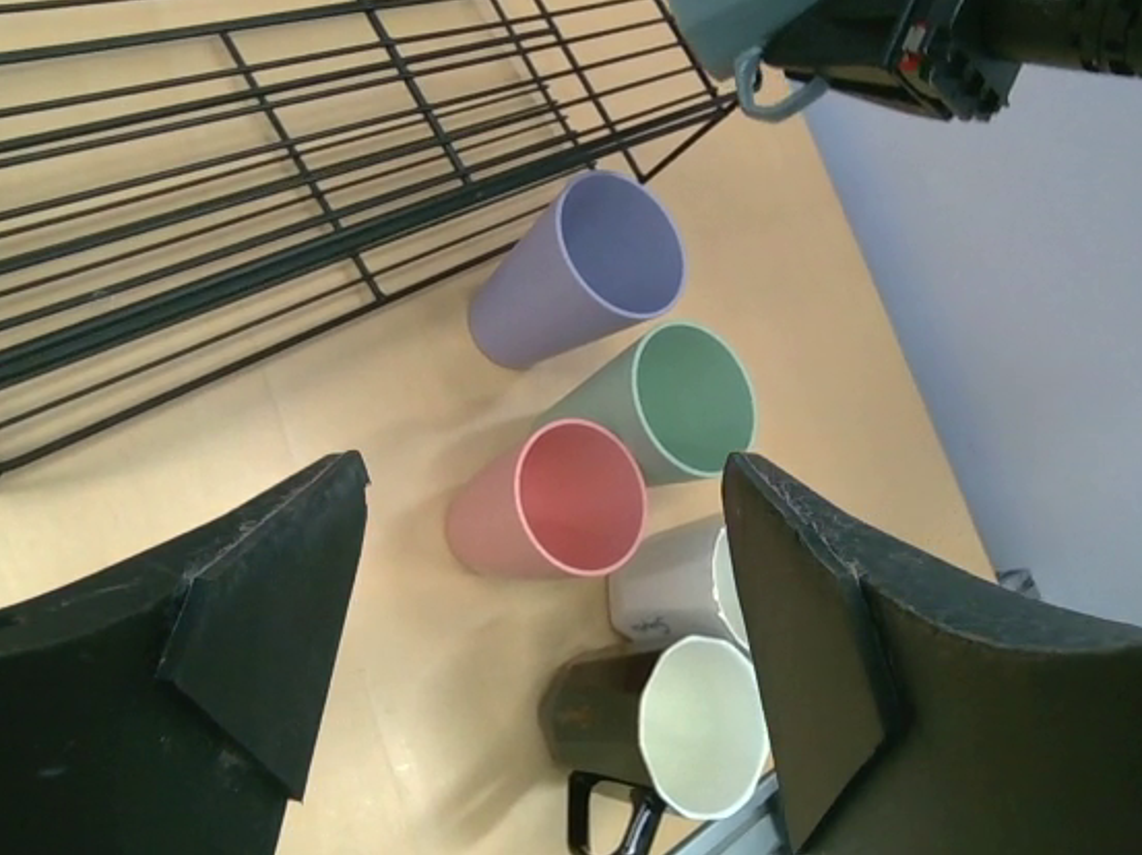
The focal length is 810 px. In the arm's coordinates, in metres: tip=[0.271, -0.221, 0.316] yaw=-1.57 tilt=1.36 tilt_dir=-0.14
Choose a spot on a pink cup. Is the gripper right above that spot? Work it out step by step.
Pink cup: pixel (558, 507)
Going straight down, the gripper lands at: (209, 638)
Error right in the image ≈ 0.163 m
Error up in the image ≈ 0.077 m
Image right, in the arm's axes = (cos(yaw), sin(yaw)) = (cos(-1.57), sin(-1.57)) = (0.001, -1.000)
Image up, in the arm's axes = (-sin(yaw), cos(yaw)) = (1.000, 0.001)
Move = error right × image right + error up × image up = 0.163 × (0.001, -1.000) + 0.077 × (1.000, 0.001) = (0.077, -0.163) m
Target = tip + move = (0.271, -0.221) + (0.077, -0.163) = (0.348, -0.384) m
Distance to move = √(0.077² + (-0.163)²) = 0.180 m
Lined up (within 0.02 m)? 0.180 ≥ 0.02, so no
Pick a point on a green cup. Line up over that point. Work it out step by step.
Green cup: pixel (674, 393)
Going straight down, the gripper lands at: (209, 638)
Error right in the image ≈ 0.217 m
Error up in the image ≈ 0.145 m
Image right, in the arm's axes = (cos(yaw), sin(yaw)) = (cos(-1.57), sin(-1.57)) = (0.001, -1.000)
Image up, in the arm's axes = (-sin(yaw), cos(yaw)) = (1.000, 0.001)
Move = error right × image right + error up × image up = 0.217 × (0.001, -1.000) + 0.145 × (1.000, 0.001) = (0.145, -0.217) m
Target = tip + move = (0.271, -0.221) + (0.145, -0.217) = (0.416, -0.438) m
Distance to move = √(0.145² + (-0.217)²) = 0.261 m
Lined up before moving (within 0.02 m)? 0.261 ≥ 0.02, so no
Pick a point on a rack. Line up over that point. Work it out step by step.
Rack: pixel (228, 110)
Going straight down, the gripper lands at: (209, 638)
Error right in the image ≈ -0.044 m, ignoring height (the point only appears right of the landing spot because of the viewpoint)
Error up in the image ≈ 0.288 m
Image right, in the arm's axes = (cos(yaw), sin(yaw)) = (cos(-1.57), sin(-1.57)) = (0.001, -1.000)
Image up, in the arm's axes = (-sin(yaw), cos(yaw)) = (1.000, 0.001)
Move = error right × image right + error up × image up = -0.044 × (0.001, -1.000) + 0.288 × (1.000, 0.001) = (0.288, 0.044) m
Target = tip + move = (0.271, -0.221) + (0.288, 0.044) = (0.559, -0.177) m
Distance to move = √(0.288² + 0.044²) = 0.291 m
Lined up before moving (within 0.02 m)? 0.291 ≥ 0.02, so no
